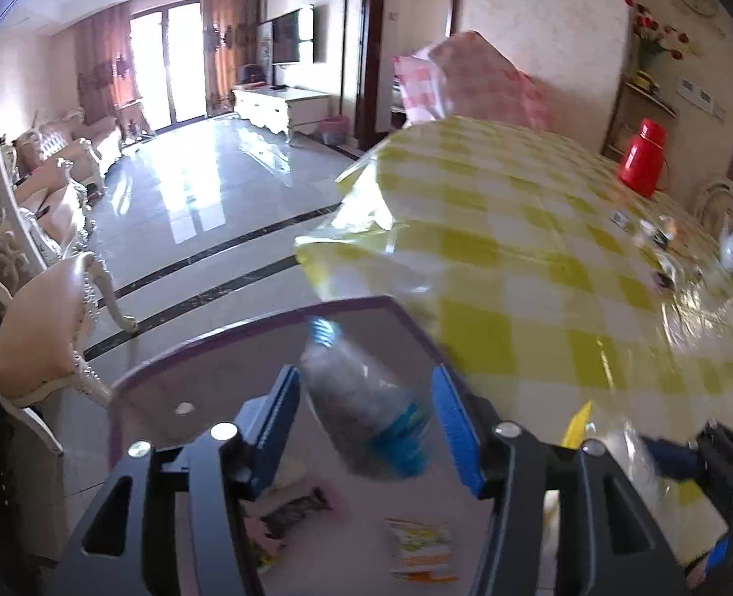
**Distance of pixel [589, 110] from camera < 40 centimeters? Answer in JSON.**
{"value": false}

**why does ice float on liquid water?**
Ice is less dense than liquid water because its molecules are spaced further apart when frozen.

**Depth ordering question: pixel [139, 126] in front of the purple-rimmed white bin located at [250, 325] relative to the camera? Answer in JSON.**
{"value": false}

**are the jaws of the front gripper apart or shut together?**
Apart, so open

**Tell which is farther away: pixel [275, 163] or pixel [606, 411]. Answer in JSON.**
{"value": "pixel [275, 163]"}

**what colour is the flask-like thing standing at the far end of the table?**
Red

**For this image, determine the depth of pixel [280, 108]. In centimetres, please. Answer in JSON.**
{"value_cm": 255}

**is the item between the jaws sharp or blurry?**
Blurry

